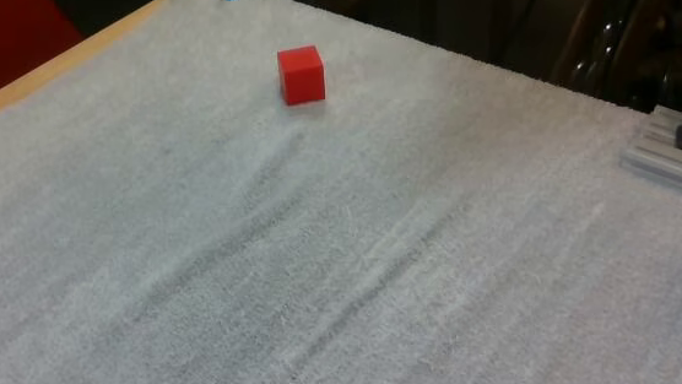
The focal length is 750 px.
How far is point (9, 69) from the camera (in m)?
1.162
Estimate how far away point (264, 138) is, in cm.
62.7
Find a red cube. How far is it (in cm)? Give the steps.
Position in the image: (302, 71)
Endpoints: (297, 49), (306, 101)
Size in pixels = √((306 − 297)² + (101 − 49)²) = 53 px
Real size ≈ 4.7 cm
Depth = focal length × real size / size in pixels = 750 × 4.7 / 53 = 66.5 cm
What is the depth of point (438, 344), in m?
0.468
